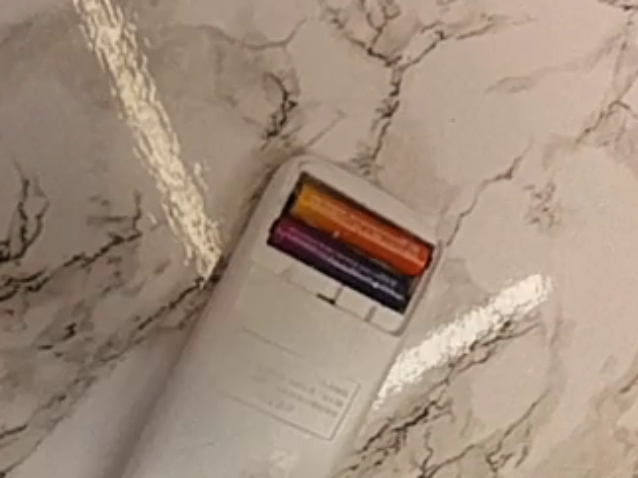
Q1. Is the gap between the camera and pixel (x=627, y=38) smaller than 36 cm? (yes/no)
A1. Yes

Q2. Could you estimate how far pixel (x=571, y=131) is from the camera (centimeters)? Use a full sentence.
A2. Pixel (x=571, y=131) sits 22.0 cm from the camera.

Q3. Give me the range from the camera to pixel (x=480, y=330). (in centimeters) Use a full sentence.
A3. From where the picture was taken, pixel (x=480, y=330) is about 21.3 cm away.

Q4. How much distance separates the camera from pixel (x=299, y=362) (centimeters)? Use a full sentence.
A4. The z-distance from the camera to pixel (x=299, y=362) is 17.7 cm.

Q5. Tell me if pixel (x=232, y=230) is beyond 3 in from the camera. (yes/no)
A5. Yes

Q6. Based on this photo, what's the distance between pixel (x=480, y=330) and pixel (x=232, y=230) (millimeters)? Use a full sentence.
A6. Pixel (x=480, y=330) and pixel (x=232, y=230) sit about 87 mm from each other.

